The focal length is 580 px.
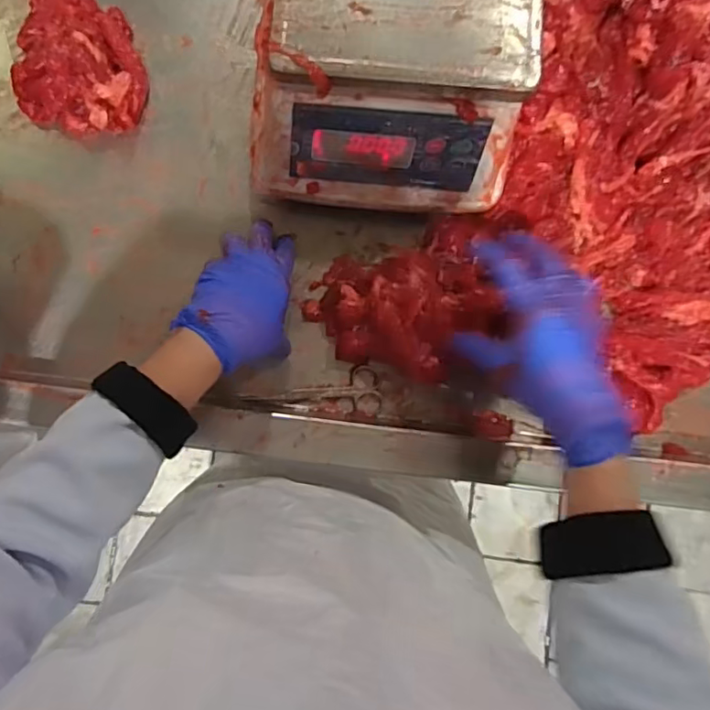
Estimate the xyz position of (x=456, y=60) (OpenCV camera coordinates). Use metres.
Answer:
(0.074, -0.223, 0.432)

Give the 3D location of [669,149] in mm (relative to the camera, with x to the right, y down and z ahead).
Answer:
(283, -191, 556)

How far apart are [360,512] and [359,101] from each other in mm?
321

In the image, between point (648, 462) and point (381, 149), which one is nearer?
point (381, 149)

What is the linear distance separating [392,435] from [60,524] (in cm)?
28.7

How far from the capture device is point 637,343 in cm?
56.4

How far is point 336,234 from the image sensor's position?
1.873 ft

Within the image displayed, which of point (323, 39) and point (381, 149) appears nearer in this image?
point (323, 39)

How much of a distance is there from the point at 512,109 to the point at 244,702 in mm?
445

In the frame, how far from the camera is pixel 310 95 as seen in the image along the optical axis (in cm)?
44.8

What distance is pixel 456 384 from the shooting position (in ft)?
1.842

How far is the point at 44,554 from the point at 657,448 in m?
0.527

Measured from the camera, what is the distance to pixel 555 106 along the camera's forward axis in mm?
551

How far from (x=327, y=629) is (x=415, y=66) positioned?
1.251 feet

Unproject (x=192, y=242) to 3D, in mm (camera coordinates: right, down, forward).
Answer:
(-165, -114, 556)

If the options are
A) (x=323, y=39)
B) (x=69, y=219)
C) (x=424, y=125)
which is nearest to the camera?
(x=323, y=39)

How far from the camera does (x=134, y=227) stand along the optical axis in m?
0.542

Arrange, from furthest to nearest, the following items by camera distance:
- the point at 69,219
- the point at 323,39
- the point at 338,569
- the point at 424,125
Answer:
1. the point at 69,219
2. the point at 424,125
3. the point at 323,39
4. the point at 338,569

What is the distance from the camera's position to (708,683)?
370 mm

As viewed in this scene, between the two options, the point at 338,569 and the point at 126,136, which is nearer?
the point at 338,569

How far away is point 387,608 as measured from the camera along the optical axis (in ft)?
0.911

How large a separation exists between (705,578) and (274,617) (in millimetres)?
1467

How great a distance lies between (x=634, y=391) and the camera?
56.0 centimetres
